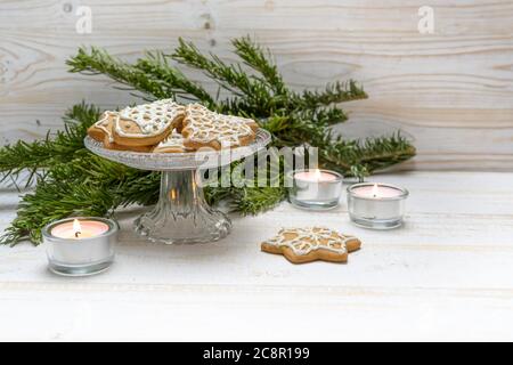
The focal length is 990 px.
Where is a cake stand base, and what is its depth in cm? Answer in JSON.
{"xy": [182, 213], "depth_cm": 79.6}
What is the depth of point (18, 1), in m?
0.953
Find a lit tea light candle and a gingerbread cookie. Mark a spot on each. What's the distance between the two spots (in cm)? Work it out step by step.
Lit tea light candle: at (80, 245), depth ≈ 70.5 cm
Gingerbread cookie: at (311, 245), depth ≈ 74.6 cm
Offset in the image plane ≈ 16.6 cm
Depth offset = 74.6 - 70.5 = 4.1 cm
Total distance = √(offset in the image plane² + depth offset²) = √(16.6² + 4.1²) = 17.1 cm
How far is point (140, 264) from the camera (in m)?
0.735
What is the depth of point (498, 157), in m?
1.023
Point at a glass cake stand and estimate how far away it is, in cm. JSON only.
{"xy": [180, 191], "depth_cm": 79.5}
